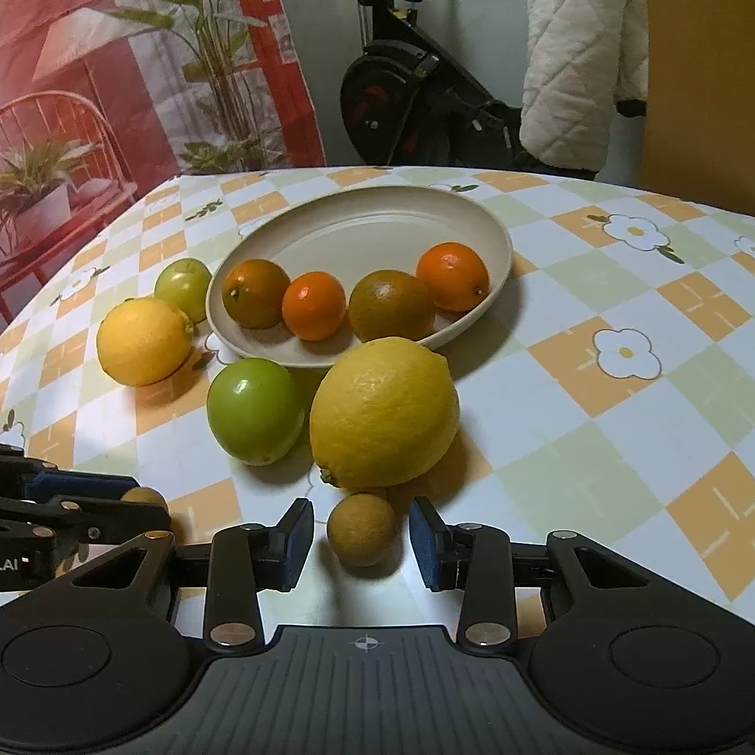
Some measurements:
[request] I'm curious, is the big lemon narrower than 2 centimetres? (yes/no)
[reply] No.
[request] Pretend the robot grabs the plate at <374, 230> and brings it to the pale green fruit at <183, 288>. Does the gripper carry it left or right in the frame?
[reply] Left.
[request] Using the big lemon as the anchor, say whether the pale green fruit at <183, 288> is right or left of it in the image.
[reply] Left.
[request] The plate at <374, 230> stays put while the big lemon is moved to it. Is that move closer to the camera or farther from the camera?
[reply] Farther.
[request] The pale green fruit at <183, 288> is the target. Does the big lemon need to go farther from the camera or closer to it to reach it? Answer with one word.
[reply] Farther.
